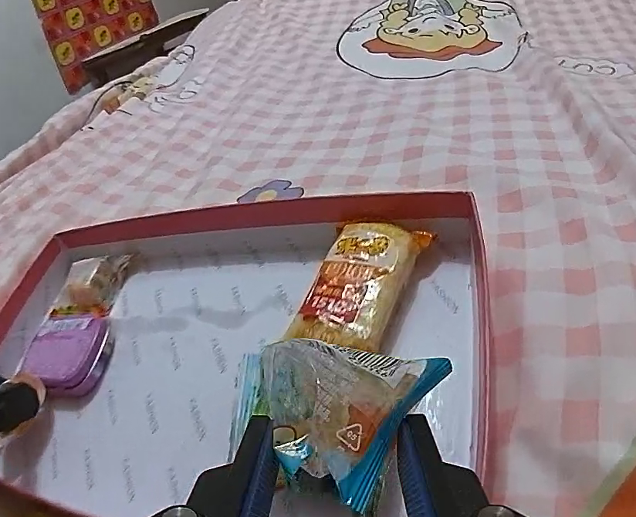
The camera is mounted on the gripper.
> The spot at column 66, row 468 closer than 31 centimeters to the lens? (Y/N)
Y
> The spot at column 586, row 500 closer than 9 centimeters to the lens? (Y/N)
N
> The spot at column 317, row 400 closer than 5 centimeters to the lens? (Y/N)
N
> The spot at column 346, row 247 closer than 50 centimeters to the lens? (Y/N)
Y
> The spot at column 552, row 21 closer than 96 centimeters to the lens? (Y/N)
Y
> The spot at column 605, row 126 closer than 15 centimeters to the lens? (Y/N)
N
